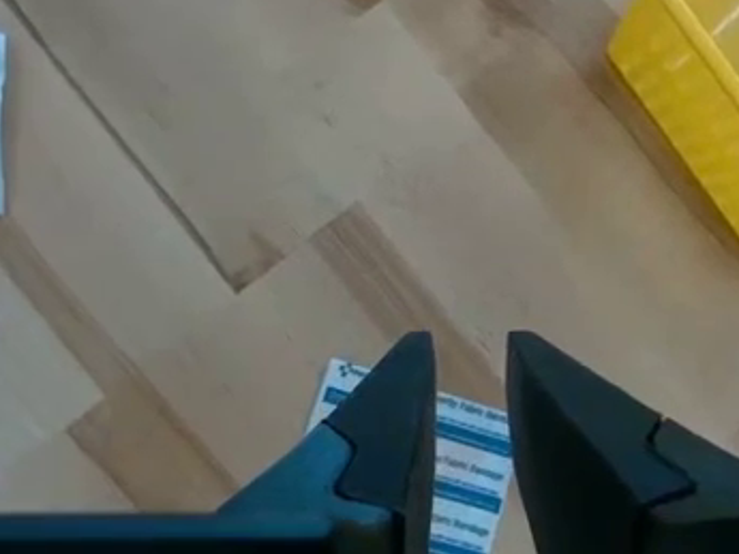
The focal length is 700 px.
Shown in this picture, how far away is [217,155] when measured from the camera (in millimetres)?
200

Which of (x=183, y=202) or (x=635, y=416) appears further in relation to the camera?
(x=183, y=202)

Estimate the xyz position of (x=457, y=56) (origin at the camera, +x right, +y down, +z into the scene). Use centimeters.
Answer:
(2.7, -6.7, 20.9)

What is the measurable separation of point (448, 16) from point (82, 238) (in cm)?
12.4

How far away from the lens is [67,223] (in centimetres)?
19.5

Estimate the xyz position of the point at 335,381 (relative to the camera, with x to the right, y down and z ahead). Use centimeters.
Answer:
(-0.9, 2.9, 19.9)

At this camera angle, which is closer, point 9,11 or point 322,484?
point 322,484

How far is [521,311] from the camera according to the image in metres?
0.206

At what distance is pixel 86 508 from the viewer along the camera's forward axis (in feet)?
0.629

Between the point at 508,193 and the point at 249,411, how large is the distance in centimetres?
9.8

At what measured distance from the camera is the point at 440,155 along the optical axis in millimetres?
206

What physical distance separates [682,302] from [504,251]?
0.059 m

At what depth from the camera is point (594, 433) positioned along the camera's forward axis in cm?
7.1

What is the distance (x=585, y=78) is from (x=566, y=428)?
6.48 inches

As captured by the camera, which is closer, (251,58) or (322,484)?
(322,484)

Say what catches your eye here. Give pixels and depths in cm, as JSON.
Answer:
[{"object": "blue-striped packet", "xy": [461, 510], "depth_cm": 20.0}]

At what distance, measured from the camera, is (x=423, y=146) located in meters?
0.206

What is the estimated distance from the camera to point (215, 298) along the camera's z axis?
0.649 feet
